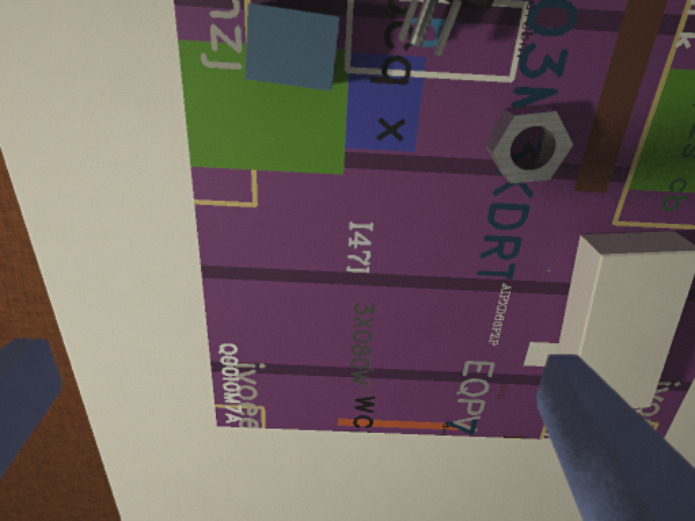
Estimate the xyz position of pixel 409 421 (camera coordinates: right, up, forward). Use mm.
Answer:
(34, -88, 261)

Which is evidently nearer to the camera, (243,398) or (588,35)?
(588,35)

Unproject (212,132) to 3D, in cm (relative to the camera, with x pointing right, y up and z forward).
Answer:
(-5.3, 5.1, 18.8)

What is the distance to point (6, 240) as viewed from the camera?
3.287ft

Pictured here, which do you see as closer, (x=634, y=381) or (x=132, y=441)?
(x=634, y=381)

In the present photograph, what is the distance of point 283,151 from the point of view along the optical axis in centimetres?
19.2

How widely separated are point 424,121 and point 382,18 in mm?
40

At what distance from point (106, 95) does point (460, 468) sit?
0.262 m

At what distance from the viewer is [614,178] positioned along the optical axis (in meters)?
0.197

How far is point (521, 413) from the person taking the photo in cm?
25.8

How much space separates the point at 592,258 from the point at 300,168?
12.6 cm

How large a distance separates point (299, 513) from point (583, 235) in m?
0.233

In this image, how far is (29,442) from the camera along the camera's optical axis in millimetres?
1280

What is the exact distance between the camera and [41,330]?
1108mm

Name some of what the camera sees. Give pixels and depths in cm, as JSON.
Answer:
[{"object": "box", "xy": [627, 307], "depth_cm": 20.2}, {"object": "block", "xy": [291, 46], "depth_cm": 15.8}, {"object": "nut", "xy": [542, 156], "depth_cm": 18.6}]

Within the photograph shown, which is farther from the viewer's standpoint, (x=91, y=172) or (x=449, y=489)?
(x=449, y=489)

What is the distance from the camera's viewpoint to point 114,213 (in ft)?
0.672

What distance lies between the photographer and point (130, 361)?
0.242 metres
